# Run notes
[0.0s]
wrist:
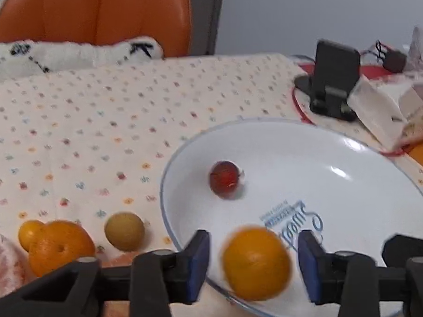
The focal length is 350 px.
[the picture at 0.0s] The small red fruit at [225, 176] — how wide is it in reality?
2.4 cm

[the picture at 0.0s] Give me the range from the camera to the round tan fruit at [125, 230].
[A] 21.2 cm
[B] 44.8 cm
A

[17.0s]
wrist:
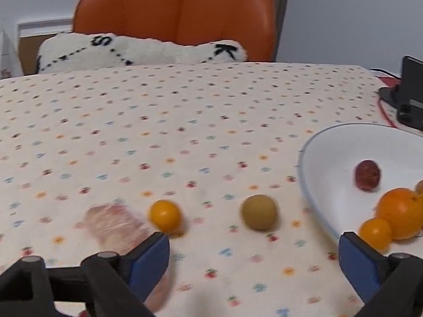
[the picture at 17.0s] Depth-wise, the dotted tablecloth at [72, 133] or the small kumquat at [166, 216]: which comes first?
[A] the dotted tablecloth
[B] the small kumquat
B

